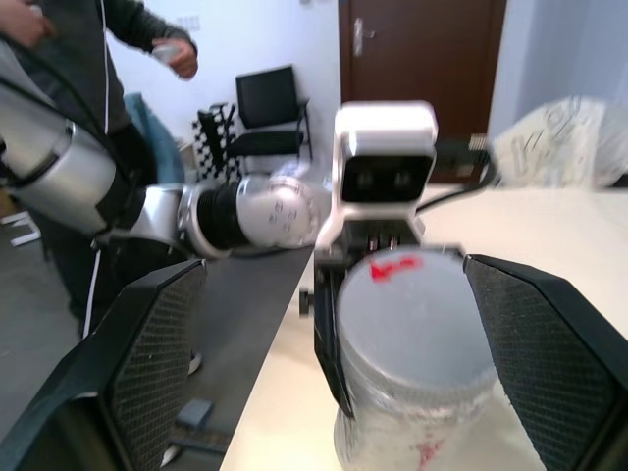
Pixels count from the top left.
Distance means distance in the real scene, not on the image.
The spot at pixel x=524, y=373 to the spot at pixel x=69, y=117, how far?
12.7 inches

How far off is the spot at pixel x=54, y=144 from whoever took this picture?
10.5 inches

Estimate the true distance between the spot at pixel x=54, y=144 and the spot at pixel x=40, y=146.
0.3 inches

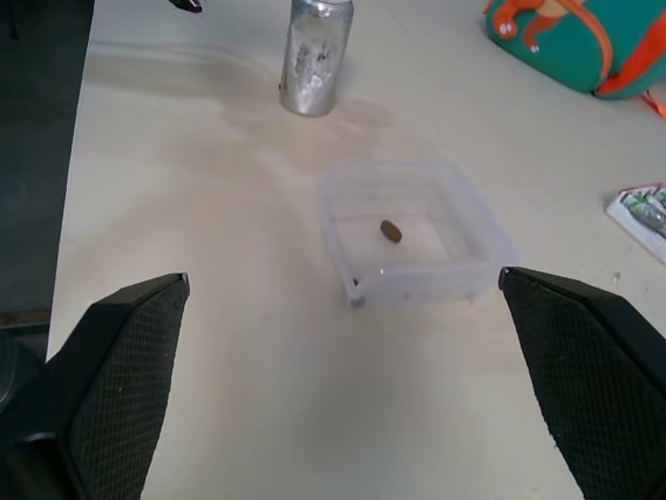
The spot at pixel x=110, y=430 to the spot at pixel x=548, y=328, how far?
3.0 inches

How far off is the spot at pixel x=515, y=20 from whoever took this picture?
24.6 inches

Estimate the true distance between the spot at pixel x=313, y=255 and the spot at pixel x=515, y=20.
20.4 inches

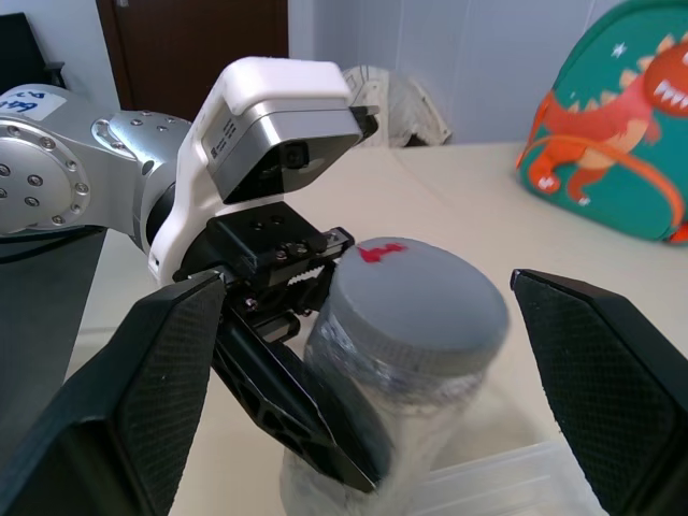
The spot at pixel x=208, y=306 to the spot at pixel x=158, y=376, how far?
1.0 inches

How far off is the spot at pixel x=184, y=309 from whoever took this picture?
3.1 inches

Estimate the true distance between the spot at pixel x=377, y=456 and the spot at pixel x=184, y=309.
2.8 inches

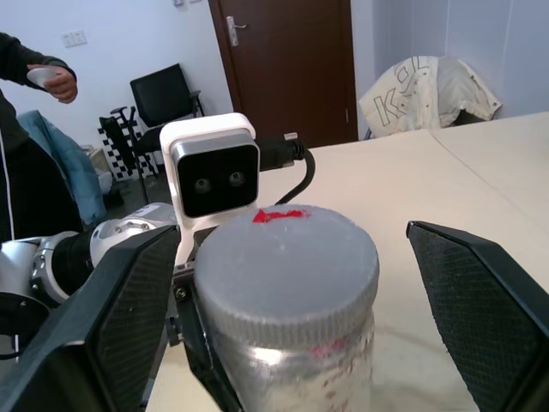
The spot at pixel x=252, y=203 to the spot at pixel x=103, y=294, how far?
4.9 inches

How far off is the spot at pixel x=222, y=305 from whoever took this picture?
3.2 inches

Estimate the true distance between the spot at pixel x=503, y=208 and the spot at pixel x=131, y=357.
18.6 inches

